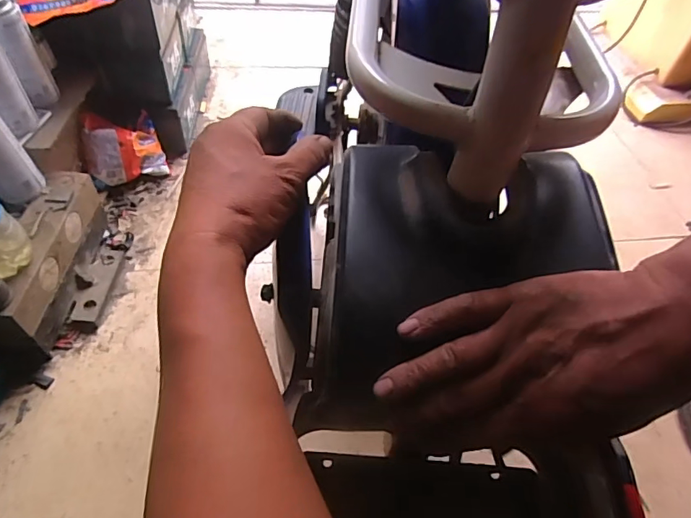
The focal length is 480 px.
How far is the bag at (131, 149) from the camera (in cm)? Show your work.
Opposite edges: (83, 152), (164, 152)
True span: about 14.1 cm
Span in the image = 164 - 83 = 81 px
Depth = focal length * true span / span in the image = 480 * 14.1 / 81 = 83.6 cm
